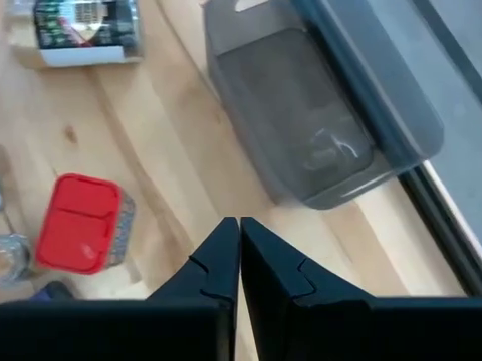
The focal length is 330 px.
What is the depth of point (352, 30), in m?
0.299
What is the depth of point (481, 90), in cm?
135.9
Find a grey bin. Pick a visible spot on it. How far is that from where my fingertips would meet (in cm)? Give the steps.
Where the fingertips would meet: at (246, 235), depth ≈ 10.9 cm
Grey bin: at (337, 124), depth ≈ 34.2 cm
Ahead = object depth - fingertip depth = 34.2 - 10.9 = 23.3 cm
Right of the fingertips ≈ 11.9 cm
Down from the fingertips ≈ -7.6 cm
Total distance = √(ahead² + right² + down²) = √(23.3² + 11.9² + (-7.6)²) = 27.2 cm
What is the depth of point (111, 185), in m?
0.233
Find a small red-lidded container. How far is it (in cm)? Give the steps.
Pixel: (82, 241)
Edge pixels: (76, 272), (96, 179)
Size in the image = √((96 - 76)² + (272 - 179)²) = 95 px
True size ≈ 6.4 cm
Depth = focal length × true size / size in the image = 330 × 6.4 / 95 = 22.2 cm
